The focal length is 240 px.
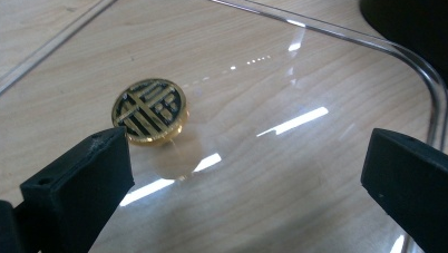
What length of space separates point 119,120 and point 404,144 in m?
0.10

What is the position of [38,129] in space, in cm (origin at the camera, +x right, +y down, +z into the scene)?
(-11.1, 0.2, 14.4)

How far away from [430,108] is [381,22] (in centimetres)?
6.7

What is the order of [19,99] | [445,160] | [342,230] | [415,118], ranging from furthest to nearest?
1. [19,99]
2. [415,118]
3. [342,230]
4. [445,160]

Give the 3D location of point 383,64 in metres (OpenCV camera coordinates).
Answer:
(0.101, -0.039, 0.151)

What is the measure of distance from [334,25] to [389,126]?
8.5cm

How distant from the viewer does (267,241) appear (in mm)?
106

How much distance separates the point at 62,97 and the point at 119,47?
0.05 metres

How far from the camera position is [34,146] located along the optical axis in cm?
13.8

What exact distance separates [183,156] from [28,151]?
0.09 meters

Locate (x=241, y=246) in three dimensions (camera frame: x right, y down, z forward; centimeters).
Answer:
(0.8, 5.3, 10.6)

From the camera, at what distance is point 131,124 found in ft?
0.33

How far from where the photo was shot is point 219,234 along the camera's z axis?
4.28 inches

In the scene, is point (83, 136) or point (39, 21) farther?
point (39, 21)

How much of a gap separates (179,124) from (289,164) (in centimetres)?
6.0

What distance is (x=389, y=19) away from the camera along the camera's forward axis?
6.17 inches

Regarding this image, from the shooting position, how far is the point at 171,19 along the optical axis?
0.19 m

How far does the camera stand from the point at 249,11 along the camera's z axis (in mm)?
186

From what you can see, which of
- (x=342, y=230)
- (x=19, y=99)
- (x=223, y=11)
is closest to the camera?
(x=342, y=230)

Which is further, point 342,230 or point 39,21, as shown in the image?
point 39,21

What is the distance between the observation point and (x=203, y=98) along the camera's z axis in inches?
5.80

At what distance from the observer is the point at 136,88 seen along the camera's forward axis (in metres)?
0.11

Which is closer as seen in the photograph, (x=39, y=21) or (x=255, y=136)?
(x=255, y=136)
